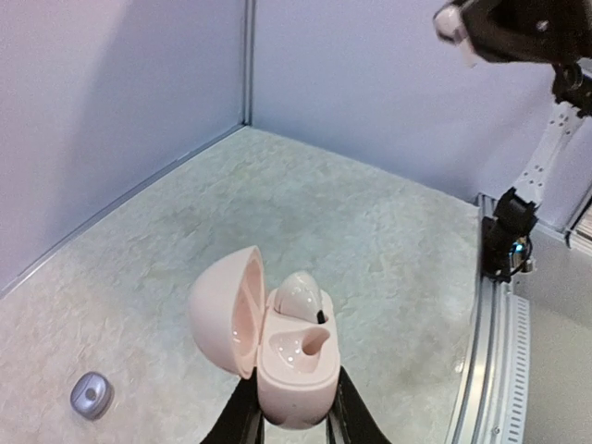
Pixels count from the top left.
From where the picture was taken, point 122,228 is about 549mm away.
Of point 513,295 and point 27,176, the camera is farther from point 513,295.
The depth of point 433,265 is 546mm.
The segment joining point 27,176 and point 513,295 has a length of 917mm.
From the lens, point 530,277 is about 529mm away.
